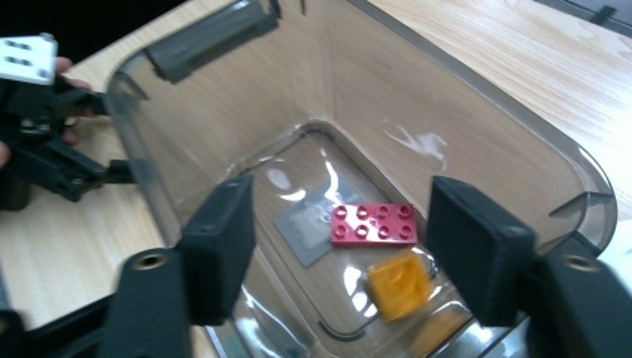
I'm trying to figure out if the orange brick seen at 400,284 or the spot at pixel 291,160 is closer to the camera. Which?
The orange brick seen at 400,284 is closer.
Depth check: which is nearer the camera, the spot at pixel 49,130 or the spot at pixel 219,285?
The closer one is the spot at pixel 219,285.
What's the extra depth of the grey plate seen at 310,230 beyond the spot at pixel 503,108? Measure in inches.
Something like 4.4 inches.
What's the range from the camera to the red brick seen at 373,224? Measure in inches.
It's about 9.6 inches away.
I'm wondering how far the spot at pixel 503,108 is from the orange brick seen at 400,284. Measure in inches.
They're about 5.1 inches apart.
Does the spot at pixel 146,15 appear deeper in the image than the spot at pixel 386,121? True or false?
true
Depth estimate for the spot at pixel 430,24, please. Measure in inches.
It's about 14.7 inches away.
